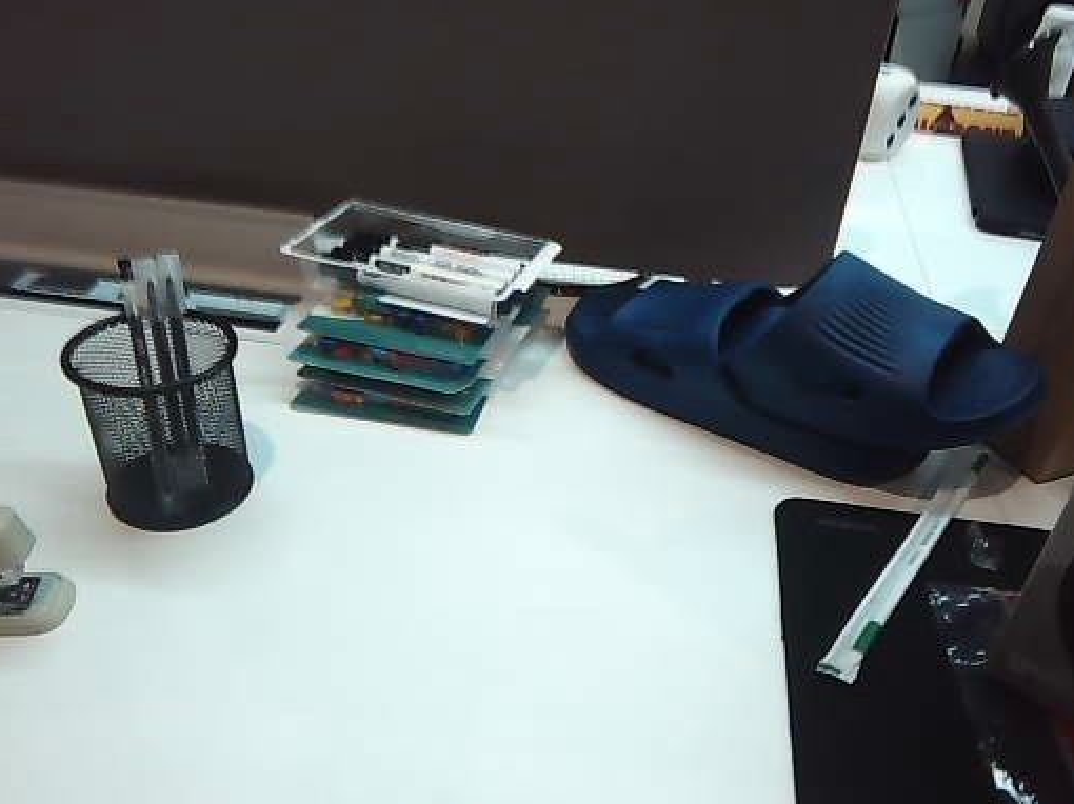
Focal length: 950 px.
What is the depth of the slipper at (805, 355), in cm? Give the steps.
Physical span ≈ 13.6 cm
Edge pixels: (767, 453), (845, 253)
Span in the image = √((845 - 767)² + (453 - 253)²) = 215 px
Distance from the camera = focal length · physical span / span in the image = 950 · 13.6 / 215 = 60.1 cm
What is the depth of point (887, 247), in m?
0.92
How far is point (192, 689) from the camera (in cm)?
46.3
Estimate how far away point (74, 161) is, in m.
0.83
